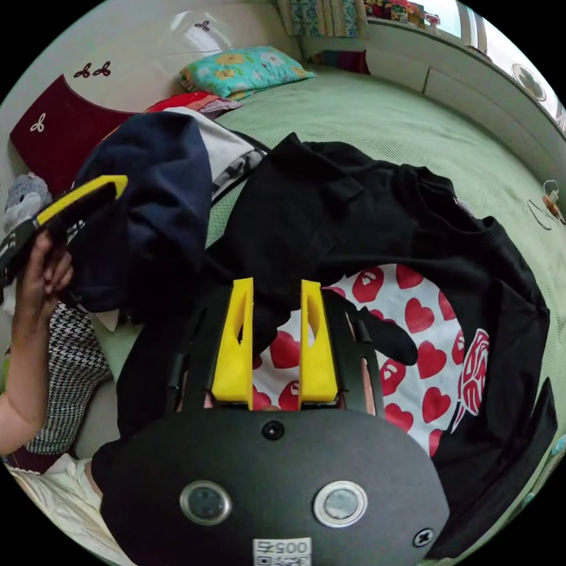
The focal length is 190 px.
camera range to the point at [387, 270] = 0.192 m
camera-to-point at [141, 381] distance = 0.200 m
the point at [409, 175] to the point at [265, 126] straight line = 0.377 m
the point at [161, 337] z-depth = 0.215 m
